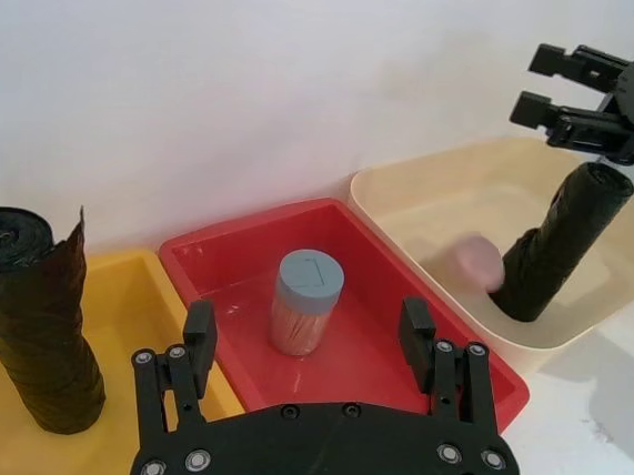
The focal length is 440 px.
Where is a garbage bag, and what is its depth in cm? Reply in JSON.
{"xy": [559, 239], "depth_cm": 40.1}
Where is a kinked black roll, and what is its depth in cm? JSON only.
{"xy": [31, 323], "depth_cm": 21.1}
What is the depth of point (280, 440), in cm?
10.9
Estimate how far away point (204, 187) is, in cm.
36.2
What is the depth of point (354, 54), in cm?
36.3
